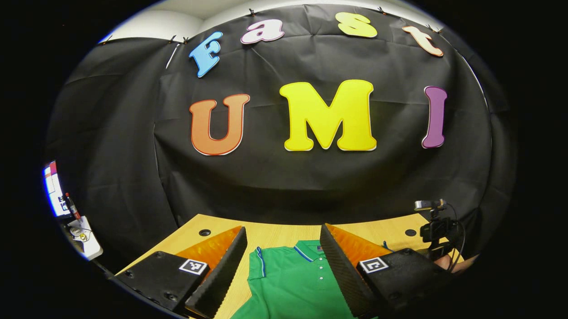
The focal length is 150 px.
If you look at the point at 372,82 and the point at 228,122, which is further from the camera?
the point at 228,122

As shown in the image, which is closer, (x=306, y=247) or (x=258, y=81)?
(x=306, y=247)

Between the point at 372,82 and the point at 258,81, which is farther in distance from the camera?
the point at 258,81

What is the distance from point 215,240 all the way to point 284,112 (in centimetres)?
49.8

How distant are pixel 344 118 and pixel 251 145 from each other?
364 mm

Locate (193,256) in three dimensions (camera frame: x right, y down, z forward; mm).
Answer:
(-65, 77, 65)

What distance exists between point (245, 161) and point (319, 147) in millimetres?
294

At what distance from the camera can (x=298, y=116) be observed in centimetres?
49.0

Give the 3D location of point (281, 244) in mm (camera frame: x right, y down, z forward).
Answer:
(-10, 344, 437)

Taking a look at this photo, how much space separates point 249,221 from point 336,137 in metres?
0.579

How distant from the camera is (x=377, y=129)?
439mm

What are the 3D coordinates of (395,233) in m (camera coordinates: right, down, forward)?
(0.421, 0.312, 0.352)

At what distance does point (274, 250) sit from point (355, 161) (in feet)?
1.512

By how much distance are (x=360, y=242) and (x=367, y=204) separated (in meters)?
0.529

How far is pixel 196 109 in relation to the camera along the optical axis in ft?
1.831

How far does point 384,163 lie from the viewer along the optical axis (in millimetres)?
460

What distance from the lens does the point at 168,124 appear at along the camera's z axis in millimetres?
558

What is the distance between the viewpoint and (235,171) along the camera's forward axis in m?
0.582

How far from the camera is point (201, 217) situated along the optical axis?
587 mm

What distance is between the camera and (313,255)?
1.151 ft

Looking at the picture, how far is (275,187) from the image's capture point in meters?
0.567
